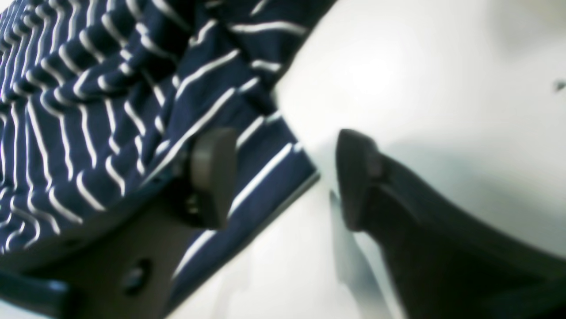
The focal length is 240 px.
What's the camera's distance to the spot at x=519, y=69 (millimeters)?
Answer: 136 mm
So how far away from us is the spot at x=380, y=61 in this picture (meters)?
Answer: 0.158 m
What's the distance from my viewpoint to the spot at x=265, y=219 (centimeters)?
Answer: 15.7 cm
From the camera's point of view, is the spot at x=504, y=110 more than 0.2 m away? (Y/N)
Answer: N
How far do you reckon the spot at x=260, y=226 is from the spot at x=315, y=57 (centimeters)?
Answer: 12.1 cm
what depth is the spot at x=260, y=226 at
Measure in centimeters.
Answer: 15.6 cm
